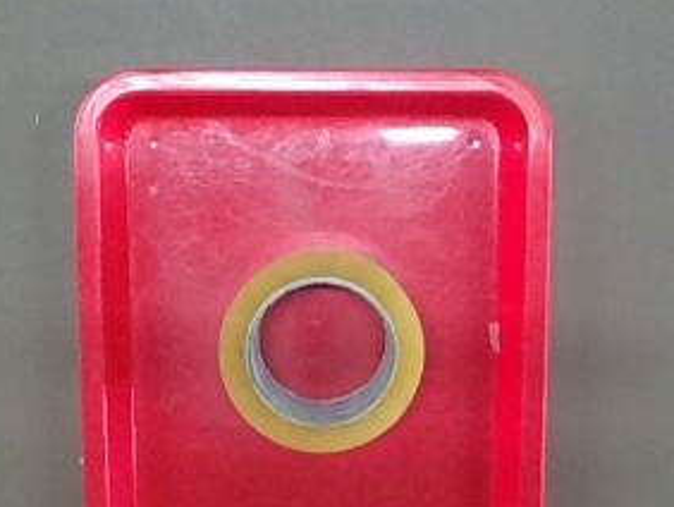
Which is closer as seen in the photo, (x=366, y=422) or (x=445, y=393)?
(x=366, y=422)

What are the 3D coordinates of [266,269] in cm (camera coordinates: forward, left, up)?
(50.5, 3.8, -0.9)

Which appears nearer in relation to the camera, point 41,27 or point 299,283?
point 299,283

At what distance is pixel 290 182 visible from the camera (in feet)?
1.789

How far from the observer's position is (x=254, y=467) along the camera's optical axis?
1.827ft

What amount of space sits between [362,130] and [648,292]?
19.7 cm

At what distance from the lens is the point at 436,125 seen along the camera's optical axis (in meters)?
0.543

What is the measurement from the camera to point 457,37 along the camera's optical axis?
0.541 m

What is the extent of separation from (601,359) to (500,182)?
4.84 inches

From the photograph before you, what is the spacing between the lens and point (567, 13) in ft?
1.772

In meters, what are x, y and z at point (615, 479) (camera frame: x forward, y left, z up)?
(0.560, -0.170, -0.138)

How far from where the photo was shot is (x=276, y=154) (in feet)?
1.785

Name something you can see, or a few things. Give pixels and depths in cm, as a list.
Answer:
- tray [519, 307]: 53.5 cm

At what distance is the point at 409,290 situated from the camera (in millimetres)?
551

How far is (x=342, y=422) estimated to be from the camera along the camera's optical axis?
1.660 feet

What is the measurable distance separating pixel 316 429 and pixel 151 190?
170 millimetres

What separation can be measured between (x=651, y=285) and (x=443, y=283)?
0.124 metres
